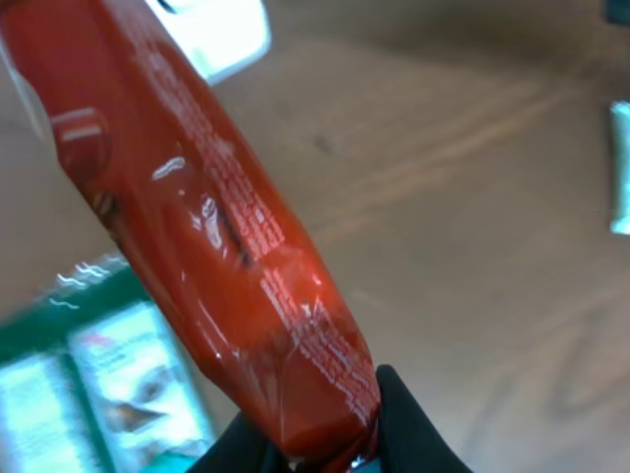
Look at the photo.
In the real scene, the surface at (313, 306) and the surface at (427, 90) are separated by 41 cm, point to point.
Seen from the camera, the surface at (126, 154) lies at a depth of 6 cm.
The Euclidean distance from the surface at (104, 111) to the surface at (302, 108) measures 37 cm.
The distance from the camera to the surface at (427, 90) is 43 cm.
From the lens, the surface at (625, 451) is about 35 cm away.
